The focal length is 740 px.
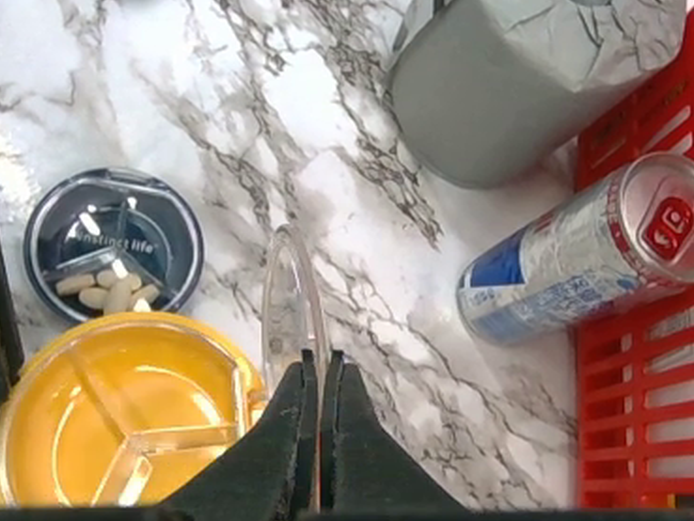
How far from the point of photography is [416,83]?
36.9 centimetres

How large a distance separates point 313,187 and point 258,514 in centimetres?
30.9

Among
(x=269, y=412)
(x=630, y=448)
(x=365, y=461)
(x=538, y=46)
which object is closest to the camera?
(x=365, y=461)

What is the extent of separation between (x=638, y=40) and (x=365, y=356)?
18.7 cm

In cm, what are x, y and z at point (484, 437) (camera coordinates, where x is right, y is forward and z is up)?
(6.9, 36.9, -8.9)

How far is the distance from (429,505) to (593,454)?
30.2 centimetres

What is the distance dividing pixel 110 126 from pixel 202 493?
301 millimetres

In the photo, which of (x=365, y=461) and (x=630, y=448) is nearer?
(x=365, y=461)

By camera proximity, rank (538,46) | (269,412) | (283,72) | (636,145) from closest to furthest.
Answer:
1. (269,412)
2. (538,46)
3. (636,145)
4. (283,72)

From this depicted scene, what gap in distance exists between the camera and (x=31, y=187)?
33.6cm

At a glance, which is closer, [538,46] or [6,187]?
[538,46]

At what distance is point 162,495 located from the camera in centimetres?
20.0

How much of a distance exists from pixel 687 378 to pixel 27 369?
24.4 centimetres

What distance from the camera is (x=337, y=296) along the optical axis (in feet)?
1.201

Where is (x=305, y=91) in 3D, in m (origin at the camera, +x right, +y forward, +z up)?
(-0.022, 0.392, 0.089)

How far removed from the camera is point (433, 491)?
0.276 ft

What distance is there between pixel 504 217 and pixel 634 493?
161mm

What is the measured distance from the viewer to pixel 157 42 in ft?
1.229

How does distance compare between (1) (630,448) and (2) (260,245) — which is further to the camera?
(2) (260,245)

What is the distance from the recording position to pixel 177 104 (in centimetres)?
36.9

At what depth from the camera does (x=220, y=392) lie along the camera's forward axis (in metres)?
0.209

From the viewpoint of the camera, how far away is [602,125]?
1.318ft

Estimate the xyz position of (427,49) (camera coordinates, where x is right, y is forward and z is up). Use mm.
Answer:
(38, 349, 98)
